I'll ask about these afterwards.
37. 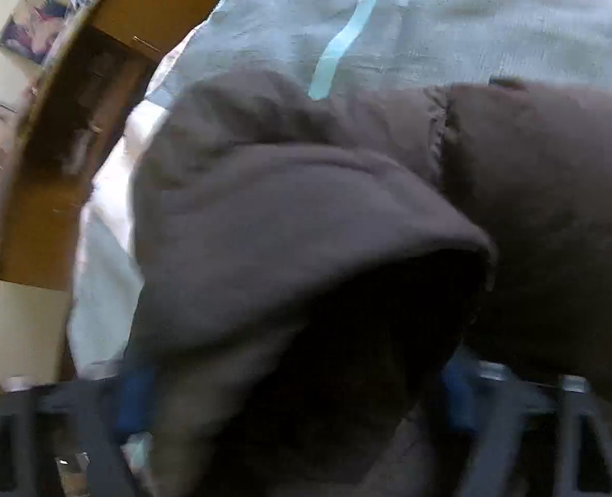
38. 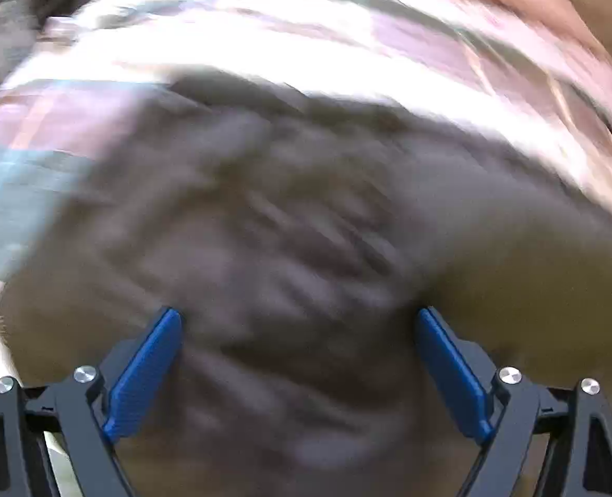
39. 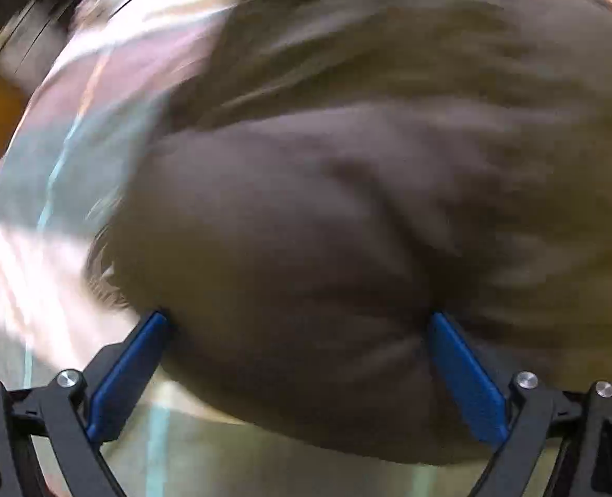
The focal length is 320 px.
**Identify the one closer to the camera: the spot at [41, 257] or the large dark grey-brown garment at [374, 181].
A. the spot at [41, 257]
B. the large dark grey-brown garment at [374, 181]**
B

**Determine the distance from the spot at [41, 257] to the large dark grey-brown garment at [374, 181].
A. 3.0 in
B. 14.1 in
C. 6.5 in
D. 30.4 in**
B

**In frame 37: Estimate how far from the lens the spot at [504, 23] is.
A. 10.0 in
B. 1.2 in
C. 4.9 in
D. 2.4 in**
C

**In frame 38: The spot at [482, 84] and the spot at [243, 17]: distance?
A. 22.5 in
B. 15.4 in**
B

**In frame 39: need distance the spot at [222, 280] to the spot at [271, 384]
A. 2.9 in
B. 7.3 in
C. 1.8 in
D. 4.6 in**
C

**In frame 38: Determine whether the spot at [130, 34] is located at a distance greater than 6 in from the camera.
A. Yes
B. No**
A

